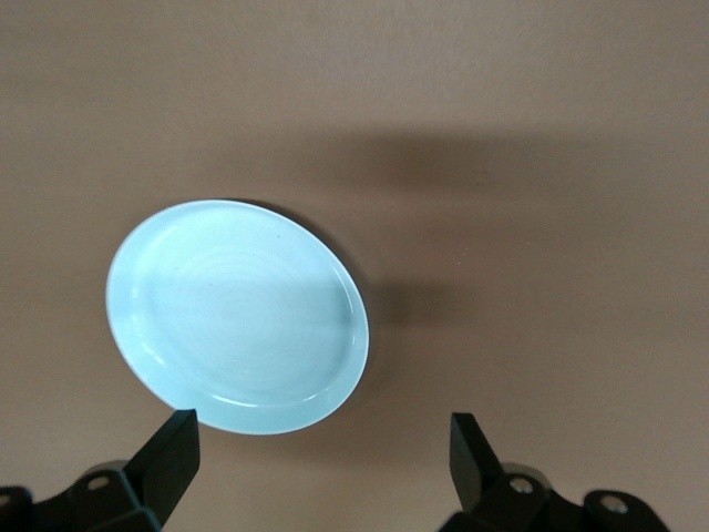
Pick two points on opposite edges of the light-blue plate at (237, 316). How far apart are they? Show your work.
Actual span ≈ 19.0 cm
Edges: (116, 254), (359, 379)
Apparent span = √((359 - 116)² + (379 - 254)²) = 273 px
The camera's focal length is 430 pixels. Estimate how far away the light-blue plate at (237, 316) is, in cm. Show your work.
Distance = focal length · actual span / apparent span = 430 · 19.0 / 273 = 29.9 cm
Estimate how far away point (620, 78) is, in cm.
22.7
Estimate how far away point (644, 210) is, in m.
0.251
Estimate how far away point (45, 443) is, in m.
0.389
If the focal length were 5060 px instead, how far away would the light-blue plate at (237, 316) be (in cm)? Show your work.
Distance = focal length · actual span / apparent span = 5060 · 19.0 / 273 = 352.2 cm
